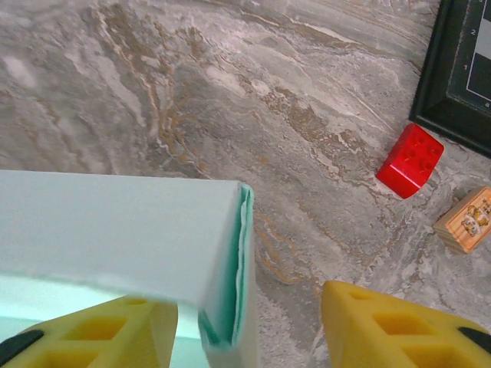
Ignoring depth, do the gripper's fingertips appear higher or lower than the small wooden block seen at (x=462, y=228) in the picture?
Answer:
Lower.
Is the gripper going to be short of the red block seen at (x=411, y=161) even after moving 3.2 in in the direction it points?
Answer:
Yes.
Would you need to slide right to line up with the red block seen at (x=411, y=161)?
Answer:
Yes.
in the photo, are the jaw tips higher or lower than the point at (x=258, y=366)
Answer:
Higher.
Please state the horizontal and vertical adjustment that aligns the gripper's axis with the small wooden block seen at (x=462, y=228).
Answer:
Right: 6.9 in; down: 2.5 in.
